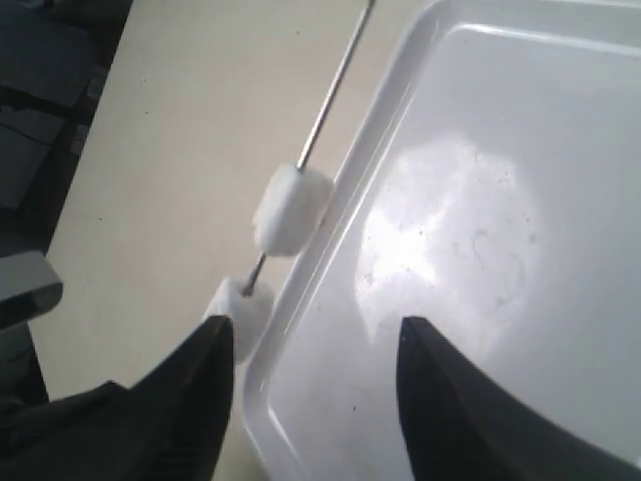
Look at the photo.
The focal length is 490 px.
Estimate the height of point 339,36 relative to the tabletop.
0 millimeters.
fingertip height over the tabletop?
98 millimeters.
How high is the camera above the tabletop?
180 millimeters.
